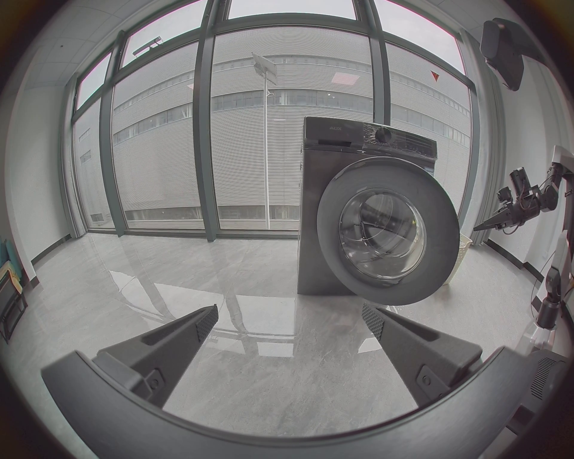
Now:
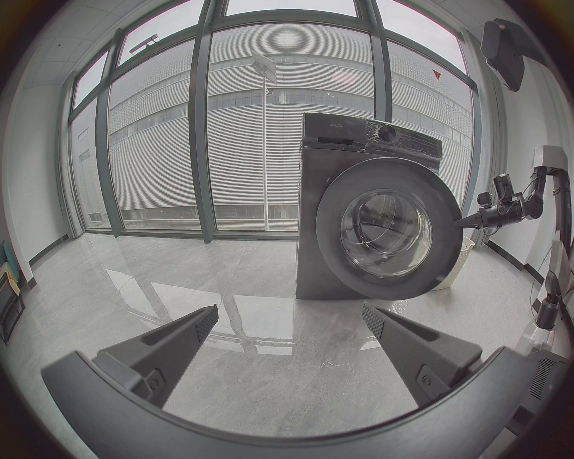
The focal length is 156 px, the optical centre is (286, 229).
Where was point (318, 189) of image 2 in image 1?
[318, 189]
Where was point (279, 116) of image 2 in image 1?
[280, 117]
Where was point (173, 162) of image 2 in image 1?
[176, 163]
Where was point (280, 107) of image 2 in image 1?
[281, 108]
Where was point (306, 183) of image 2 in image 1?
[307, 183]
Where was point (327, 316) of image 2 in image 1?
[327, 310]
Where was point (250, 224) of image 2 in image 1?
[252, 223]
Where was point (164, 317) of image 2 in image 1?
[167, 314]
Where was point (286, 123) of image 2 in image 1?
[287, 124]
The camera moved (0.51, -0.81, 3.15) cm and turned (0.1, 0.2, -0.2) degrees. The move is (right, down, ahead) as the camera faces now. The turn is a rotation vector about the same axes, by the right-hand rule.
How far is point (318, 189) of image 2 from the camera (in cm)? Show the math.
In image 1: (318, 189)
Lens distortion: small
Without the rotation = (318, 189) rotated by (-0.1, -0.2, 0.2) degrees = (318, 189)
Shift in x = 318 - 318 = 0 px, too small to triangulate
Depth by eye: about 53.4 cm
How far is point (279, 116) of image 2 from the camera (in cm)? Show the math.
In image 1: (280, 117)
Lens distortion: too large to triangulate
Depth by eye: about 104.6 cm
